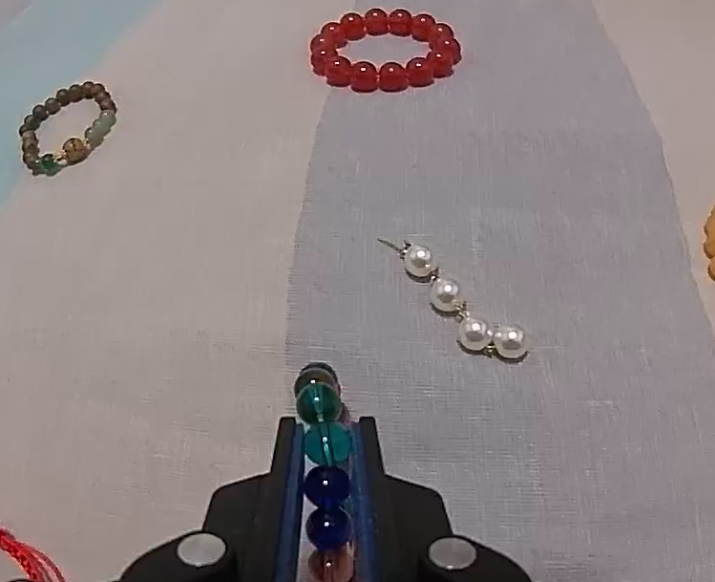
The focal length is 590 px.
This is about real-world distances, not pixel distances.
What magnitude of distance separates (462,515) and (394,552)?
87 mm

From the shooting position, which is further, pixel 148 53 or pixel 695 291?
pixel 148 53

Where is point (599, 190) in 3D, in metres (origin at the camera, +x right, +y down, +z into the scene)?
(0.096, -0.040, 0.217)

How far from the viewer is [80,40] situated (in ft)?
1.091

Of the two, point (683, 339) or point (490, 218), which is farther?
point (490, 218)

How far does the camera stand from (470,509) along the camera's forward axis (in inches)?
6.19

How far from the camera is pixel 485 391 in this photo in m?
0.177

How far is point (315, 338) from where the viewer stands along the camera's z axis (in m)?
0.192

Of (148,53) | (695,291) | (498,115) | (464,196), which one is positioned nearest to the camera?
(695,291)

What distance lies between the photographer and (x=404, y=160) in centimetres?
23.4

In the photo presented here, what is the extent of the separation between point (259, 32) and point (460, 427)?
0.246 meters

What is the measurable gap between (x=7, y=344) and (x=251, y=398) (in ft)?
0.347

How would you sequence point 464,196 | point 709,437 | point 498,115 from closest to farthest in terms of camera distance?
point 709,437, point 464,196, point 498,115

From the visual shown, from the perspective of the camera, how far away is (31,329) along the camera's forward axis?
203mm

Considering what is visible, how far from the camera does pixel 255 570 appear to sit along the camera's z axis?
0.073 m

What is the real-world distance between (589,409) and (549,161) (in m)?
0.106

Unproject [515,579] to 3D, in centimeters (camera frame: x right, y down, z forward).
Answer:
(2.1, 3.7, 6.8)

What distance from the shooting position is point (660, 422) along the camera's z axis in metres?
0.164

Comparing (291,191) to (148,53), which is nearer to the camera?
(291,191)

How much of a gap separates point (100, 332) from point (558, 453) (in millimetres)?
161

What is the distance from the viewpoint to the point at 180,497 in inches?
6.49

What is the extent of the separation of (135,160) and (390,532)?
220 millimetres

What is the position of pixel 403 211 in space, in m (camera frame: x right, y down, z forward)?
(0.017, -0.030, 0.219)
